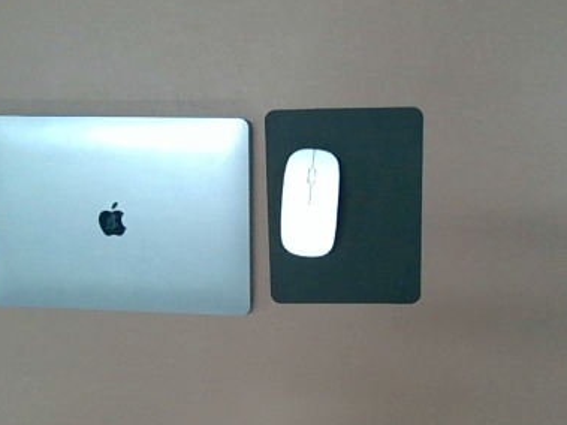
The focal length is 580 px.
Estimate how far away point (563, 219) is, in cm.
61.1
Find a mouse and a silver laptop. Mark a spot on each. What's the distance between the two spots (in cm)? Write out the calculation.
Mouse: at (310, 184), depth ≈ 60.5 cm
Silver laptop: at (111, 214), depth ≈ 63.0 cm
Gap in the image plane ≈ 21.9 cm
Depth gap = 63.0 - 60.5 = 2.5 cm
Distance = sqrt(gap in the image plane^2 + depth gap^2) = sqrt(21.9^2 + 2.5^2) = 22.0 cm
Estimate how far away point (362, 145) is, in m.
0.607
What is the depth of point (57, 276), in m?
0.649
